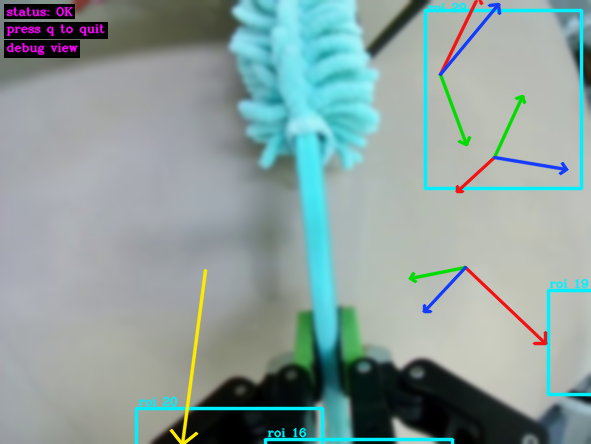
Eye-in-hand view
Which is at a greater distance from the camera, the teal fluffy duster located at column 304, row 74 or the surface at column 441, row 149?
The surface at column 441, row 149.

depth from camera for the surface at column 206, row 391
203 mm.

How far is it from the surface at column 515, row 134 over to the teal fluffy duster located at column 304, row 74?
275 mm.

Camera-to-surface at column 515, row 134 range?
286 mm.

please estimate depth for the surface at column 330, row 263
127 mm.

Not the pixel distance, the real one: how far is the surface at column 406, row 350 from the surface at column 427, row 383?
170 mm.

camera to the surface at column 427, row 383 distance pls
89 mm.

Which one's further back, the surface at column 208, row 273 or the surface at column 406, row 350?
The surface at column 406, row 350.

